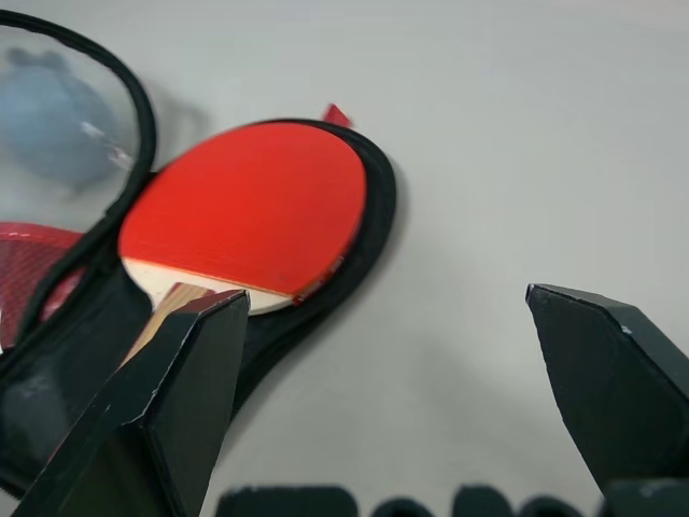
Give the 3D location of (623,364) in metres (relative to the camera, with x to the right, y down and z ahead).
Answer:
(0.047, 0.017, 0.068)

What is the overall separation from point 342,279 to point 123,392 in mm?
167

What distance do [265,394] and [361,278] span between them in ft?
0.252

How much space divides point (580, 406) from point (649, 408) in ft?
0.058

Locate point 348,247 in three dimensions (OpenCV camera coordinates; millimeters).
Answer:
(4, -7, 230)

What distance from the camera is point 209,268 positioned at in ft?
0.763

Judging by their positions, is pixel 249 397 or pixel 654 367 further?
pixel 249 397

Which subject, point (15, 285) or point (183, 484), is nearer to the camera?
point (183, 484)

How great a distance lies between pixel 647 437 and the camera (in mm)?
64

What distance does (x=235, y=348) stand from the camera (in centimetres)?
9.3

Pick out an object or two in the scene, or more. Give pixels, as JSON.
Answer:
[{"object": "pale wad", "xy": [59, 121]}]

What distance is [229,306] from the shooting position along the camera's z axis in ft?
0.294

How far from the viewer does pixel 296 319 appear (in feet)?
0.693

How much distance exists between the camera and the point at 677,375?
0.201 feet

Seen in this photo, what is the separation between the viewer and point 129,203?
0.885 feet

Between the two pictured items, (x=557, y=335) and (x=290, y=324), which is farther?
(x=290, y=324)

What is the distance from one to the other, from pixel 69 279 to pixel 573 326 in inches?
10.19

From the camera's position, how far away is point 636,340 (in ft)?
0.221
